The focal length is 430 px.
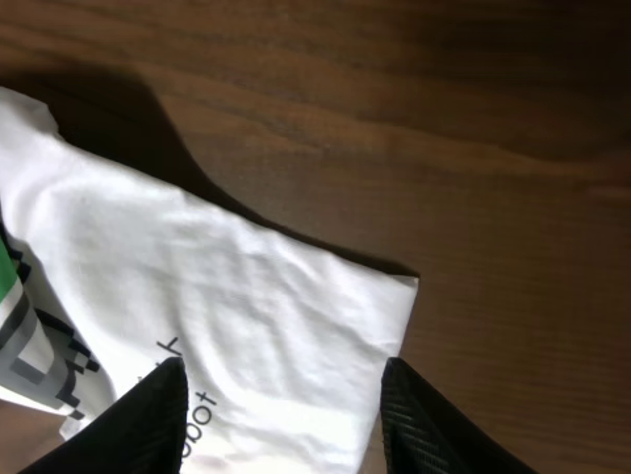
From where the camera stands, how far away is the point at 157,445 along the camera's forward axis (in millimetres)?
74

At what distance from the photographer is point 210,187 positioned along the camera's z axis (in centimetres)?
23.4

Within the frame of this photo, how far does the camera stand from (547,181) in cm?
23.1

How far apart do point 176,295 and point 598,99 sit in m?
0.246

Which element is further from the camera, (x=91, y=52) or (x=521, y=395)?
(x=521, y=395)

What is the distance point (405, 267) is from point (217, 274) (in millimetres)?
105

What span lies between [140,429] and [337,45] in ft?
0.681

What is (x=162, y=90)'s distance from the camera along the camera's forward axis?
22.7cm

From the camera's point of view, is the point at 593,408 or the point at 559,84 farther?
the point at 593,408

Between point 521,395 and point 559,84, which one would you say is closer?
point 559,84

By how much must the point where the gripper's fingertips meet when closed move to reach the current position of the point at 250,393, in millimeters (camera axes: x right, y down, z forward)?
(-32, 58, 157)

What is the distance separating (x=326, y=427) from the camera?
0.249m

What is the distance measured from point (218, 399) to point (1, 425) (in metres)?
0.148

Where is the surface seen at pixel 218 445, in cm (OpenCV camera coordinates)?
(-5.9, 12.7, 25.5)

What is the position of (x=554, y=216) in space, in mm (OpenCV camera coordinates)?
(125, -11, 233)

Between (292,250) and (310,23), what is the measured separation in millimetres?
120

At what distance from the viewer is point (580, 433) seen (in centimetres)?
25.1

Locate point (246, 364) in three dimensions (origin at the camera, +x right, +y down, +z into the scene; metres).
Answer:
(-0.041, 0.075, 0.249)

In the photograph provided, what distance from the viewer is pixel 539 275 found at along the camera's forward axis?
0.782 ft

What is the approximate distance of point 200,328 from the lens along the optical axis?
0.246 metres

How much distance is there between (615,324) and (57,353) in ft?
0.977

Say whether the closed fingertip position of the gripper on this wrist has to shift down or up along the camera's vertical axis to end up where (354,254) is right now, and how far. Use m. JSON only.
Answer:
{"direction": "up", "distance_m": 0.025}

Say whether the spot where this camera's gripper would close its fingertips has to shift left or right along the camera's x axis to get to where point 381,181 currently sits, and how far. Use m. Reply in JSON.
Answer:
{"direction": "right", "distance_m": 0.042}

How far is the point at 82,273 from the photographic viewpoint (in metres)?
0.227

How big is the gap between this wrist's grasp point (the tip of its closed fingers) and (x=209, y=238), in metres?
0.157
